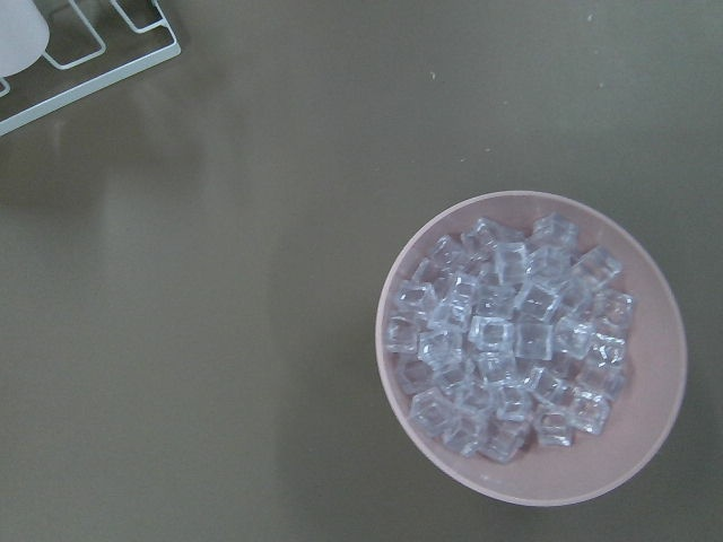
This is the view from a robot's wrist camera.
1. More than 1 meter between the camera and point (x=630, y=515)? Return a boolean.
False
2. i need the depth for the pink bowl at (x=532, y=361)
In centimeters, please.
Approximately 37.0 centimeters
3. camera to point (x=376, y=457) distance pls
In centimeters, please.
Approximately 40.6 centimeters
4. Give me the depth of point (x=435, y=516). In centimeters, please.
Approximately 39.9 centimeters
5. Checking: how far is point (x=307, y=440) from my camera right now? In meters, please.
Approximately 0.406 meters
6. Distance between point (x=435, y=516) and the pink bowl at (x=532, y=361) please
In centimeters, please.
Approximately 14.2 centimeters
